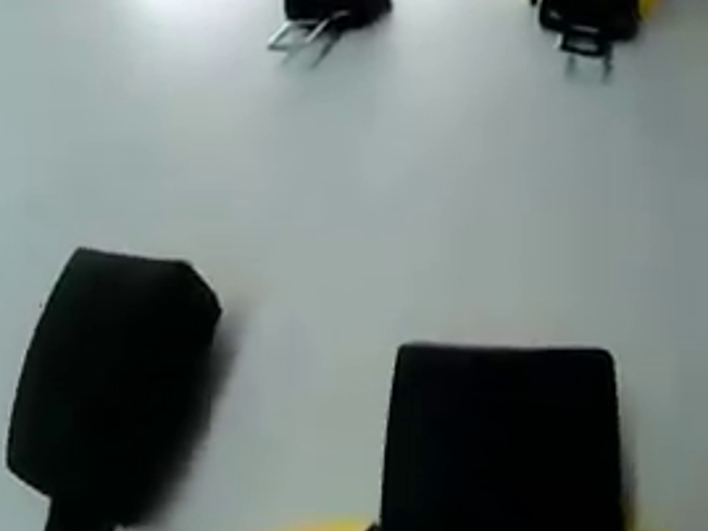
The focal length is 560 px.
Estimate the distance between the camera and pixel (69, 290). (in inches) Format: JSON
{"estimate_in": 6.0}

Measure how far pixel (506, 1) and pixel (680, 164) are from each other. (in inches) Format: JSON
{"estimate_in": 5.8}

Quick one: depth of pixel (219, 24)? (in inches) Format: JSON
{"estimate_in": 12.0}

From the camera's point of view, is pixel (72, 282) or pixel (506, 1) farther away? Format: JSON
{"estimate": "pixel (506, 1)"}

How far off is pixel (693, 138) from whoever took this picture? (in inches) Format: JSON
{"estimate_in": 7.2}

How far away from the viewer does pixel (680, 164) sit? (in inches) Format: JSON
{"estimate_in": 7.0}

Range to pixel (364, 69)? (in inches) Format: JSON
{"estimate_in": 9.6}

What's the length of the vector from pixel (364, 69) to pixel (693, 138)? (in inches) Format: JSON
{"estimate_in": 5.8}

